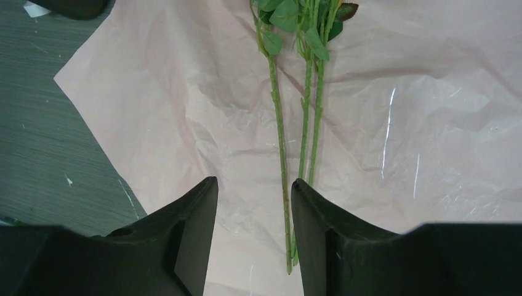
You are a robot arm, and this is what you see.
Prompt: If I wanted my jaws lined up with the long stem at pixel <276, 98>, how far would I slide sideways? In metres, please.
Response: Roughly 0.025 m to the right.

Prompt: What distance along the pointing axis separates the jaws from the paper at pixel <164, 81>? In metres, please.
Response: The paper at pixel <164, 81> is 0.203 m ahead.

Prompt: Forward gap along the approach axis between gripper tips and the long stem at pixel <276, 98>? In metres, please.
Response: Around 0.153 m forward.

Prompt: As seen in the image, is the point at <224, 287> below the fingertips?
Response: Yes.

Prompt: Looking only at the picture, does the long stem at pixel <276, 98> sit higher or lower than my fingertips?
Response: The long stem at pixel <276, 98> is higher in the picture.

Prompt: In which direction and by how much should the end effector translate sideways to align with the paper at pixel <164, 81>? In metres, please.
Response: Best guess: 0.115 m to the left.

